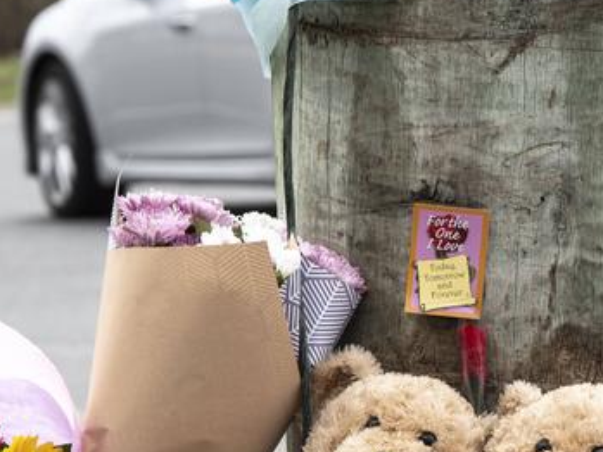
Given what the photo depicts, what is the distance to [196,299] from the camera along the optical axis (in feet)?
12.0

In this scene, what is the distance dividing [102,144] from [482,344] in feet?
25.6

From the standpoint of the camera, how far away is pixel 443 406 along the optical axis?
138 inches

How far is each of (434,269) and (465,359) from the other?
0.16 meters

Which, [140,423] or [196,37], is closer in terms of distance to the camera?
[140,423]

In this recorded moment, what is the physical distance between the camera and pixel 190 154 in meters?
10.9

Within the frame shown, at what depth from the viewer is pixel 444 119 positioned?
3.68 meters

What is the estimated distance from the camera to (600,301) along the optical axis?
3.69 meters

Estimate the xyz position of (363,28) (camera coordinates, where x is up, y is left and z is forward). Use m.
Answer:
(0.33, -0.10, 3.76)

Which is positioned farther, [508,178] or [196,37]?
[196,37]

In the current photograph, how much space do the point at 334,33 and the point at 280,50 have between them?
197 mm

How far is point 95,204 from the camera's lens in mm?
11758

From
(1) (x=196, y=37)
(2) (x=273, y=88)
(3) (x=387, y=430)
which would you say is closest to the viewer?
(3) (x=387, y=430)

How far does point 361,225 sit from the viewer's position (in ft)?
12.5

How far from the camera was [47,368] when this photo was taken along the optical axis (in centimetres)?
398

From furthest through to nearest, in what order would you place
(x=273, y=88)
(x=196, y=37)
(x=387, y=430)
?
(x=196, y=37) > (x=273, y=88) > (x=387, y=430)

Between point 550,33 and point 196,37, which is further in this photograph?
point 196,37

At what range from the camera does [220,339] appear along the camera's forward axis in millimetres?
3669

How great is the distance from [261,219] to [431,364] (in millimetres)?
388

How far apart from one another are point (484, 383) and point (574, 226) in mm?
306

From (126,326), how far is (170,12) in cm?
718

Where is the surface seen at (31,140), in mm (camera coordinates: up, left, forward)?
(457, 1441, 12049)

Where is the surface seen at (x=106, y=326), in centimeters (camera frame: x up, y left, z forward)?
(-17, 33, 377)
